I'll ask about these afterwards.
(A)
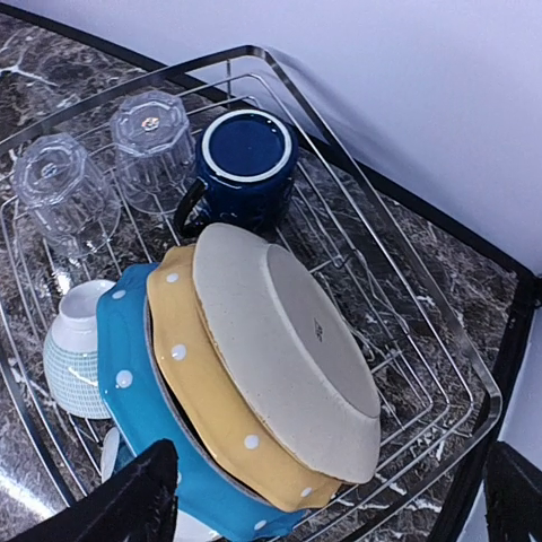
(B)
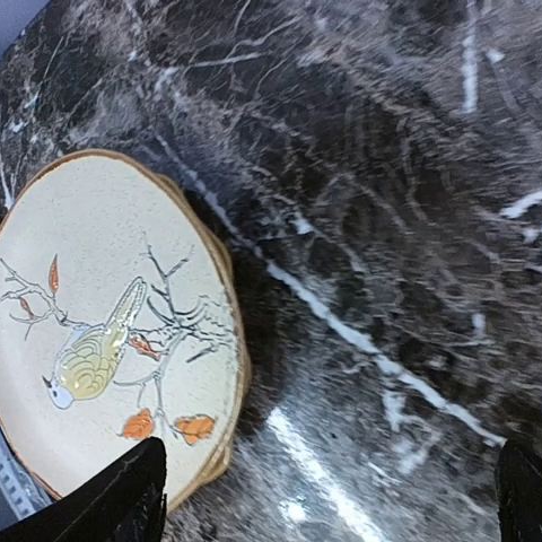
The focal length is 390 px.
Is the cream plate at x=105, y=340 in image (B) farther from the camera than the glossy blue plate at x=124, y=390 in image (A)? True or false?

true

